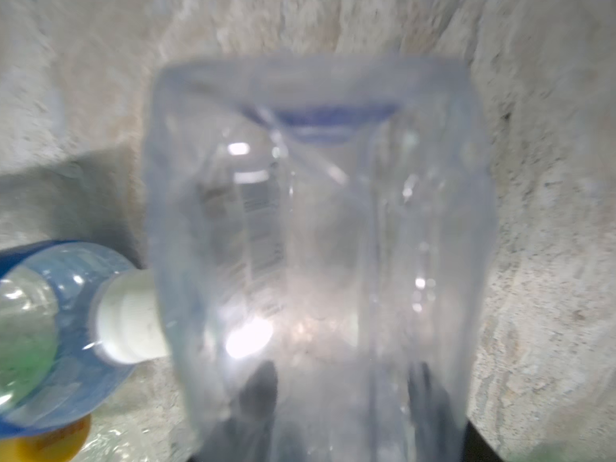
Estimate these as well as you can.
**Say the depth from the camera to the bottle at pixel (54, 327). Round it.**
Approx. 3 inches

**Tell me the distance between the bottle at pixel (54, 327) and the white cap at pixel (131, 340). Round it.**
Approx. 1 inch

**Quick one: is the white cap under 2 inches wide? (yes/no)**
Yes

